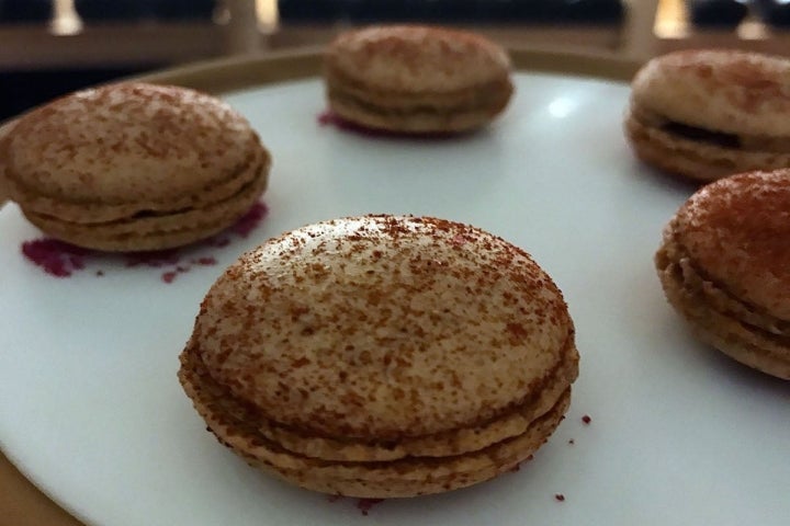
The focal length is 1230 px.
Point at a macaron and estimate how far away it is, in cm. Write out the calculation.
Pixel: (383, 357)
Edges: (182, 361), (577, 354)
Size in the image = √((577 - 182)² + (361 - 354)²) = 395 px
Real size ≈ 4.5 cm
Distance from the camera = focal length × real size / size in the image = 1230 × 4.5 / 395 = 14.0 cm
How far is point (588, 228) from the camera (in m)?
0.196
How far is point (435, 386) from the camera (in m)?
0.136
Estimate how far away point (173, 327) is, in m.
0.167
